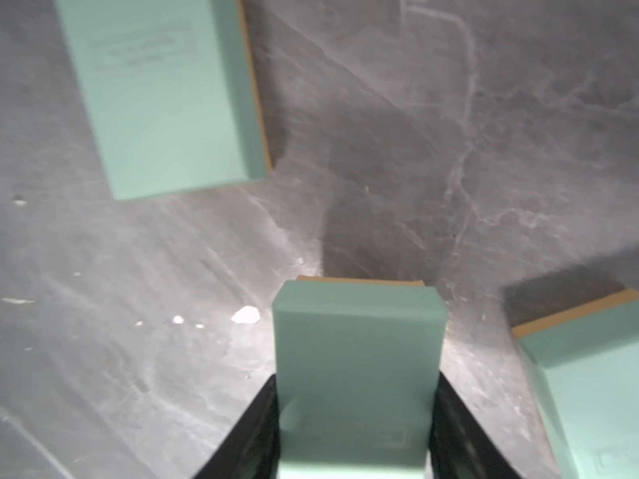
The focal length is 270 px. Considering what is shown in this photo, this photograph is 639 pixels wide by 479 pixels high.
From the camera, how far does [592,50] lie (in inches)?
3.28

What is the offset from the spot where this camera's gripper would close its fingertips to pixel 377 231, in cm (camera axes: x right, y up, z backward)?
(1.5, 5.2, -1.7)

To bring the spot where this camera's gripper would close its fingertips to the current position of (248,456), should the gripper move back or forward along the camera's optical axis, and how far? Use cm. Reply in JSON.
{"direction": "back", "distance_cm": 2.8}

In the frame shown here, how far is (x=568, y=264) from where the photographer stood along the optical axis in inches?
3.94

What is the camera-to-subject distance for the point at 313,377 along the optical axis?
0.083 meters

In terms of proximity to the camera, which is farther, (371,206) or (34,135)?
(34,135)

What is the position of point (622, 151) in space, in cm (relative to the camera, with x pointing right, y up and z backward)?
(11.2, 3.0, -8.8)

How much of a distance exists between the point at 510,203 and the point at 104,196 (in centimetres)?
17.8

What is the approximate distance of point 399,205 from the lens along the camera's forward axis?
0.356 feet

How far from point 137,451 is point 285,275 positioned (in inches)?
5.54

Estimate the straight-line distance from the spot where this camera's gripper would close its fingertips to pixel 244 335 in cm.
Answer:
6.3

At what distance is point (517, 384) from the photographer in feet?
0.378

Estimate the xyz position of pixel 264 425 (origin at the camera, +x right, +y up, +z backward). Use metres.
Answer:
(-0.015, -0.048, -0.078)

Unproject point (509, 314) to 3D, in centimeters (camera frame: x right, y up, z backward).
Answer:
(8.2, -3.0, -10.9)

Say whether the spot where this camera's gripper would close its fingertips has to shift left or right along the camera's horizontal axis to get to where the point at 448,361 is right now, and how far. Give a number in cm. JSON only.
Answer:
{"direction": "right", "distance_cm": 4.9}

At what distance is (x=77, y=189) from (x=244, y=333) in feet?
0.328

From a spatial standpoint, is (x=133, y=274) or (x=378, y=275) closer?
(x=378, y=275)

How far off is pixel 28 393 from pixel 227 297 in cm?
14.1

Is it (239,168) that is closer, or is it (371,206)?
(239,168)

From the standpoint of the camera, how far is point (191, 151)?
3.58 inches

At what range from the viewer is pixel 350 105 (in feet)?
0.342

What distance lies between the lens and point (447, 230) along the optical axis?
0.350ft

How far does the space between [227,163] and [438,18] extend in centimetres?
8.8

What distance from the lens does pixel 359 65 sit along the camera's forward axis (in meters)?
0.100

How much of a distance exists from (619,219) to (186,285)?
0.614 feet
